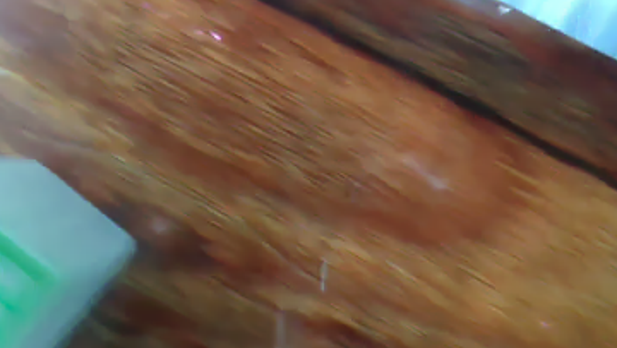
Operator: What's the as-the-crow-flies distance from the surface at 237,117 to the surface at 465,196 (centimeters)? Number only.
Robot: 14.0
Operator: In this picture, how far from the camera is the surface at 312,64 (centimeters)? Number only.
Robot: 44.8
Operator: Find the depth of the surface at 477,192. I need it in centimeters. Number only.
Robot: 44.7
